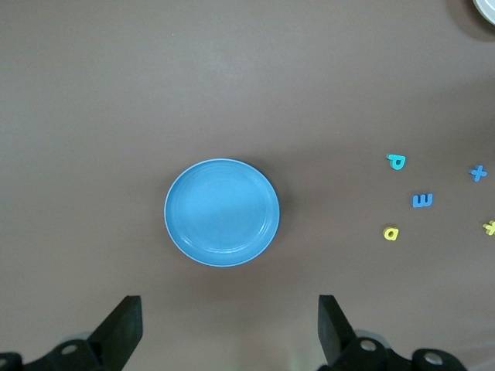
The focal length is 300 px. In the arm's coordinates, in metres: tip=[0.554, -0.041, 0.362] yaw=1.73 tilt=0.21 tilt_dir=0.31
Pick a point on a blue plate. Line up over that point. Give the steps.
Blue plate: pixel (222, 212)
Spot straight below the gripper: (236, 164)
Error right in the image: about -0.028 m
Error up in the image: about -0.087 m
Image right, in the arm's axes = (cos(yaw), sin(yaw)) = (cos(1.73), sin(1.73)) = (-0.159, 0.987)
Image up, in the arm's axes = (-sin(yaw), cos(yaw)) = (-0.987, -0.159)
Move = error right * image right + error up * image up = -0.028 * (-0.159, 0.987) + (-0.087) * (-0.987, -0.159) = (0.090, -0.014) m
Goal = tip + move = (0.554, -0.041) + (0.090, -0.014) = (0.644, -0.055) m
Distance to move = sqrt(0.090^2 + (-0.014)^2) = 0.091 m
Already lined up (within 0.02 m)? 0.091 >= 0.02, so no
